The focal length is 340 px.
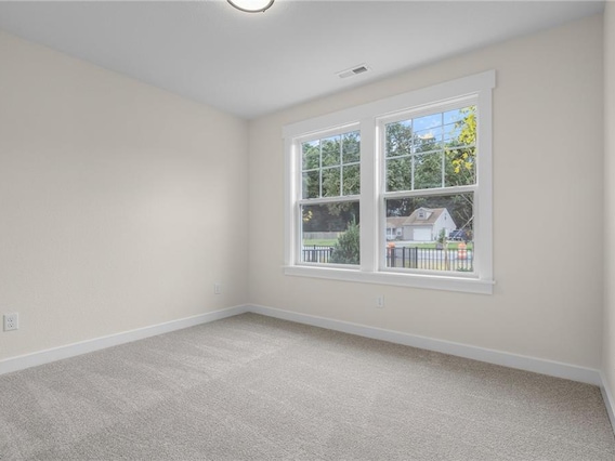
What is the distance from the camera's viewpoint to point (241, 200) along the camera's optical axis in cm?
459

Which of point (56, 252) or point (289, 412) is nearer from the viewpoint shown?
point (289, 412)

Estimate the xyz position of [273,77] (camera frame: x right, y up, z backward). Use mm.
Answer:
(-333, 1501, -3363)

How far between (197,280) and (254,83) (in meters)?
2.28

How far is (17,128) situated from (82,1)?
114 centimetres

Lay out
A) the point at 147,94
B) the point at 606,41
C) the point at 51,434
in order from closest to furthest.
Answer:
the point at 51,434 → the point at 606,41 → the point at 147,94

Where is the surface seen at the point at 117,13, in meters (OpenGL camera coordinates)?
(-1.32, 1.51, -2.40)

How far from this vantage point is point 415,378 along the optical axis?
2522mm

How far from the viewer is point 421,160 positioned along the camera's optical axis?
3.28m

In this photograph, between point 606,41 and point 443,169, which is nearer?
point 606,41

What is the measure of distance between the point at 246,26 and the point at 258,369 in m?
2.61

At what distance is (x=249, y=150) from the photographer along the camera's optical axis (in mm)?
4687

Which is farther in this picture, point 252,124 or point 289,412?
point 252,124

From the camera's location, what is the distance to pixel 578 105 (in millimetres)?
2423

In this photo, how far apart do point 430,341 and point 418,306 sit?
319 millimetres

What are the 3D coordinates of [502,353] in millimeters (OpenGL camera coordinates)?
(1570, -987, -2739)

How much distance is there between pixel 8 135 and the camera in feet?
8.69

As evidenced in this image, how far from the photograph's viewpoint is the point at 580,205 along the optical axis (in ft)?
7.94

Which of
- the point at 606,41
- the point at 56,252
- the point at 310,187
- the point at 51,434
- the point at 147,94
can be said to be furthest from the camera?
the point at 310,187

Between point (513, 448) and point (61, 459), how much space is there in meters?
2.20

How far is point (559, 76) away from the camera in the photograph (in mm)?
2500

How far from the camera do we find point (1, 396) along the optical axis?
2246 mm

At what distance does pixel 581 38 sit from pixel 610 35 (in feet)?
1.17
